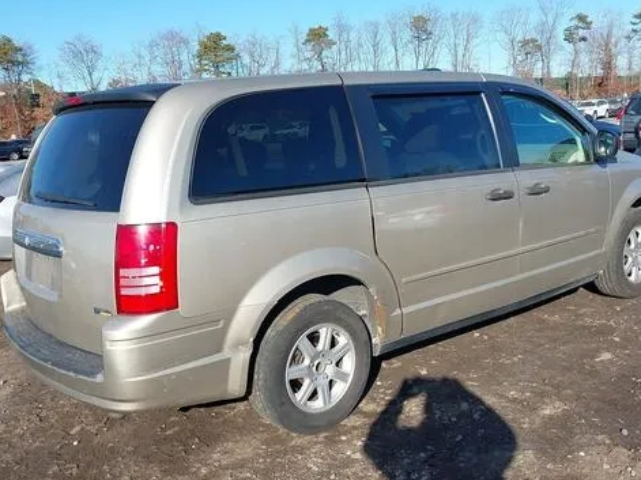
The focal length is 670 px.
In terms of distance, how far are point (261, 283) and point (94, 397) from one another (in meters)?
0.96

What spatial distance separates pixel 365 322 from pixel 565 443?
1.20m

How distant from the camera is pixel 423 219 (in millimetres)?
3937

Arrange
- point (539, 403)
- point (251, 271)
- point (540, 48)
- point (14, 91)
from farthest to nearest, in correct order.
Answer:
point (14, 91)
point (540, 48)
point (539, 403)
point (251, 271)

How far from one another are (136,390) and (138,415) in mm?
930

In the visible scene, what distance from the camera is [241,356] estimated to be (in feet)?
10.8

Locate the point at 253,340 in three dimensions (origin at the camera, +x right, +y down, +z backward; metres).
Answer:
(-0.34, 0.51, -3.37)

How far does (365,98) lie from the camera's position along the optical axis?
3.85m

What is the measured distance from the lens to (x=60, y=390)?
336cm

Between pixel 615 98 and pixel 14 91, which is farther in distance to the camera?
pixel 14 91

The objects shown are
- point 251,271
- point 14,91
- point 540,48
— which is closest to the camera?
point 251,271

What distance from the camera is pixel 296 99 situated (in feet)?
11.8

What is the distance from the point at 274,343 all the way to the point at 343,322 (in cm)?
46

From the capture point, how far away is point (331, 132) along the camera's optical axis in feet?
12.1

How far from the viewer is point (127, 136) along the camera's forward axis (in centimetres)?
324

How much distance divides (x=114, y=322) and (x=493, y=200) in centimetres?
249

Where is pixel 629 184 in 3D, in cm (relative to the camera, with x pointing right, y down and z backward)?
(247, -44, -546)

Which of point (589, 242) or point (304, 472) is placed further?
point (589, 242)

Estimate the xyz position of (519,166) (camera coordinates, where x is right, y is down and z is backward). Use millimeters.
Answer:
(1335, -493, -4576)

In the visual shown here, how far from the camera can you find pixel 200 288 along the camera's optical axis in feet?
10.1

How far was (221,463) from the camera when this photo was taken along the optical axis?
11.1 ft

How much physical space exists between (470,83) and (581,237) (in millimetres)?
1502

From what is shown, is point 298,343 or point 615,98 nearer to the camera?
point 298,343
